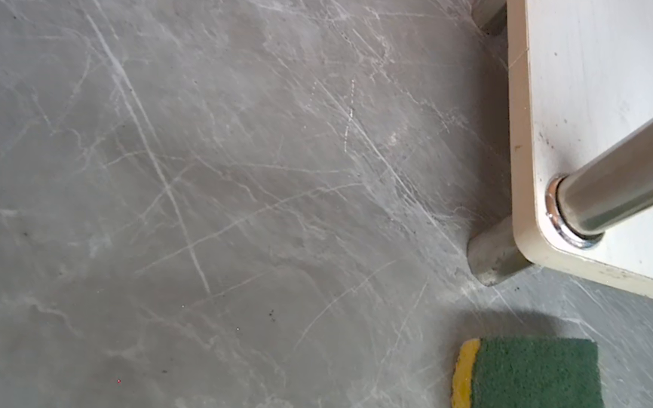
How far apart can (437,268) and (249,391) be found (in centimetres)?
9.7

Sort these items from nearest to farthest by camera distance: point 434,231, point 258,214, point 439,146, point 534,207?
point 534,207 < point 258,214 < point 434,231 < point 439,146

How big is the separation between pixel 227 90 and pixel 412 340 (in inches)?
5.21

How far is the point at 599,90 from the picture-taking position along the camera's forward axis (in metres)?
0.228

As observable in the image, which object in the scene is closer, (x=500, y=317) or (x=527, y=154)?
(x=527, y=154)

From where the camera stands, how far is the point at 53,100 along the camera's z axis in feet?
0.705

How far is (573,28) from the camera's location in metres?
0.239

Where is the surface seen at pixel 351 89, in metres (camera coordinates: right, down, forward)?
(0.015, -0.055, 0.262)

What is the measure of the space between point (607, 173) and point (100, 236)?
183mm

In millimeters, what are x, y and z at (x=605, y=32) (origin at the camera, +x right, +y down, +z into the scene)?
(149, -86, 248)

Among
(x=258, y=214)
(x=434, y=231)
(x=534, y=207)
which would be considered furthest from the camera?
(x=434, y=231)

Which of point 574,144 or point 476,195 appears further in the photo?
point 476,195

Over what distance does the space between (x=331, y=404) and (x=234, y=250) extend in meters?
0.069

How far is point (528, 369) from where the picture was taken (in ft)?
0.673

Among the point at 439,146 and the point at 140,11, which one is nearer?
the point at 140,11

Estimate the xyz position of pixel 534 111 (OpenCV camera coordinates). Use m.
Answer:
(0.090, -0.038, 0.206)

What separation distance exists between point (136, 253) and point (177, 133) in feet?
0.163

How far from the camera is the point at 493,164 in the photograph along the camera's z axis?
0.276m

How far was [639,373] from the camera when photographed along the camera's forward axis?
25.3cm

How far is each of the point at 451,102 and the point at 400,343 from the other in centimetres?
13.3

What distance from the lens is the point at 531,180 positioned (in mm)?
193

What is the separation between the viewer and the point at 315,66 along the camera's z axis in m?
0.260

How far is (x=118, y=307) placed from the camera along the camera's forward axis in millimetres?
195
